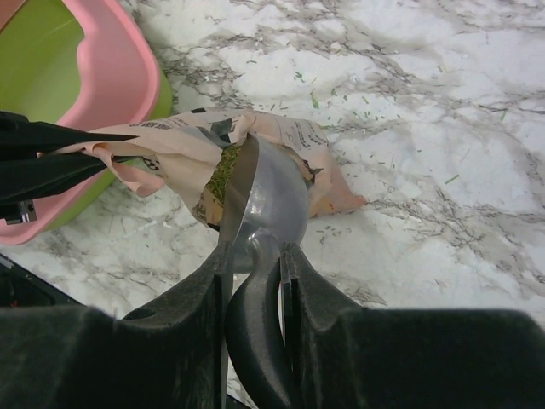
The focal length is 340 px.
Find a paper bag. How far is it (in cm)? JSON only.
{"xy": [188, 149], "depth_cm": 21.4}
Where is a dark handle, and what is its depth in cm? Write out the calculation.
Location: (254, 340)
Opposite edges: (226, 330), (278, 322)
Span in the image = √((278 - 226)² + (330 - 322)²) = 53 px
True span ≈ 1.6 cm
Distance from the camera = focal length · true span / span in the image = 340 · 1.6 / 53 = 10.3 cm
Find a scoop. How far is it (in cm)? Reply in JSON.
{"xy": [266, 216], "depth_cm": 15.9}
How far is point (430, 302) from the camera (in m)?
0.397
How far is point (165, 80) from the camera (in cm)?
46.9
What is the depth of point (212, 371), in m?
0.089
